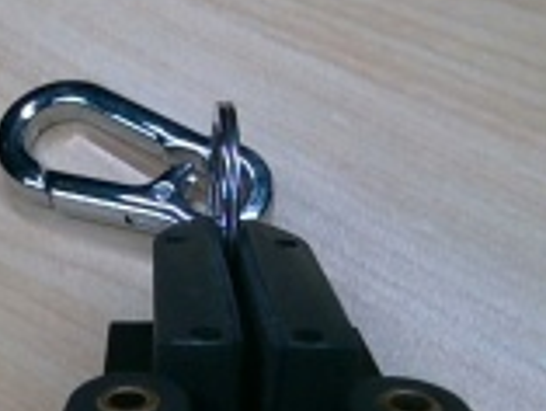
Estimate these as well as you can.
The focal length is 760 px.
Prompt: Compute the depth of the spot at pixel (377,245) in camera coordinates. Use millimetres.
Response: 123 mm

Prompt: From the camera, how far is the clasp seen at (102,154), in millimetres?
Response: 129 mm

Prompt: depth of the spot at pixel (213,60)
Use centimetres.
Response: 14.0 cm

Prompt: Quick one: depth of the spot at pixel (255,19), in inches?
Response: 5.7 in

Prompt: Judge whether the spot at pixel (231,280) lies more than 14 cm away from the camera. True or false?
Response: false

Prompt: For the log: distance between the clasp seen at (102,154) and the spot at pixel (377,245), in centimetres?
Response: 4.8 cm

